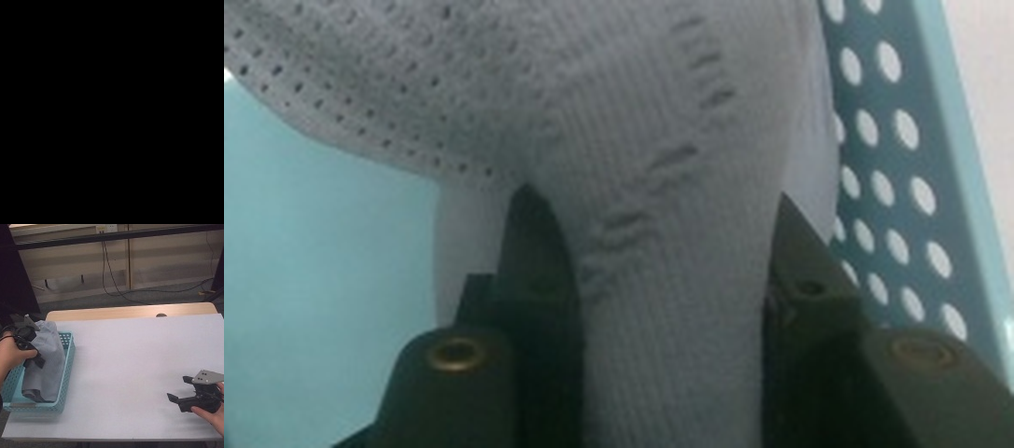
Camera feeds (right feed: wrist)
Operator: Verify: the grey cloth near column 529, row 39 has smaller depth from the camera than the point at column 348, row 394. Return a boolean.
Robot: true
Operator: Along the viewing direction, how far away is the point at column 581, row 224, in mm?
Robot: 85 mm
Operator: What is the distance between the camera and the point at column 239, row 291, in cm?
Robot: 21.6 cm
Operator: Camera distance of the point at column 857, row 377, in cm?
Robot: 7.3 cm
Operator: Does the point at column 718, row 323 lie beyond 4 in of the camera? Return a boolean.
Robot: false
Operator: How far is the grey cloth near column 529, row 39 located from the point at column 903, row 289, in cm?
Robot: 13.4 cm
